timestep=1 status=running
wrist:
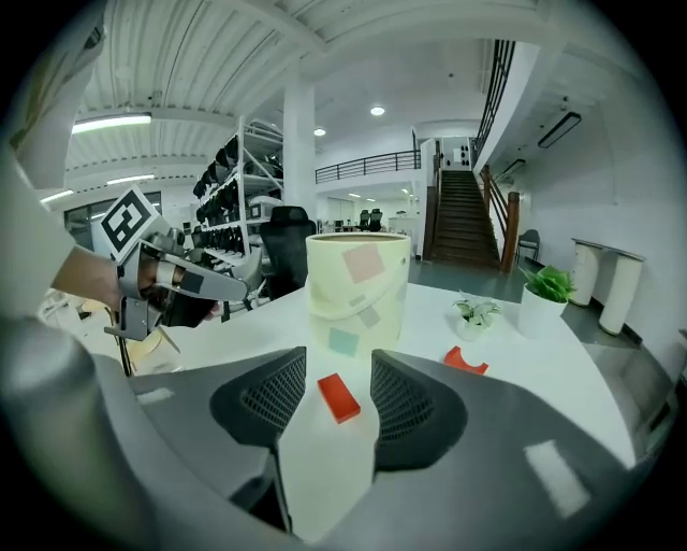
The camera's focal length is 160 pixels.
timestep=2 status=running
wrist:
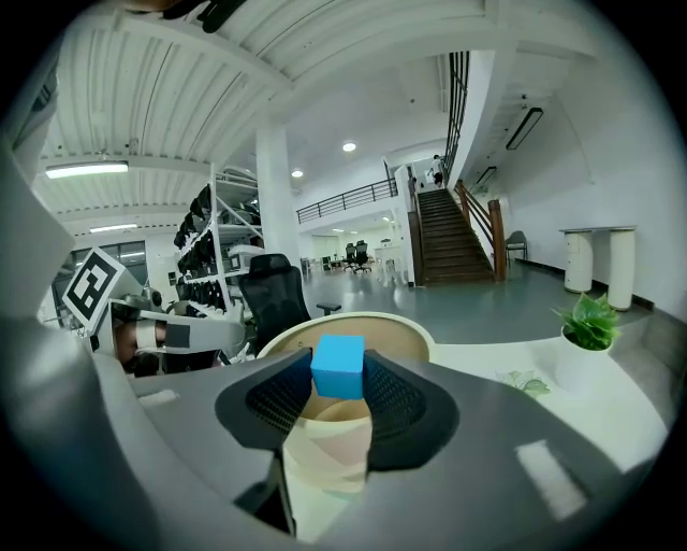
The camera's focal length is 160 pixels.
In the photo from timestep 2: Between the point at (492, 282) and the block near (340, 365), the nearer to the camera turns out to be the block near (340, 365).
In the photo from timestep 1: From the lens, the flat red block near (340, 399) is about 16 cm away.
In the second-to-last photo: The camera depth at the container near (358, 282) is 20 cm.
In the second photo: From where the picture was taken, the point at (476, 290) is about 187 cm away.
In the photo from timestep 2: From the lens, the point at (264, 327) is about 113 cm away.
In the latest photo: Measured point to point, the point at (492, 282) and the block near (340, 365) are 298 cm apart.
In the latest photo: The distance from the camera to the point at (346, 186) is 589 cm.
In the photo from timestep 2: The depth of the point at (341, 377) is 10 cm.
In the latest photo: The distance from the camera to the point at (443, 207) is 370 cm.
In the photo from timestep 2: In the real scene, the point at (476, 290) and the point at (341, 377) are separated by 260 cm, point to point.
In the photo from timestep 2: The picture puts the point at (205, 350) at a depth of 11 cm.
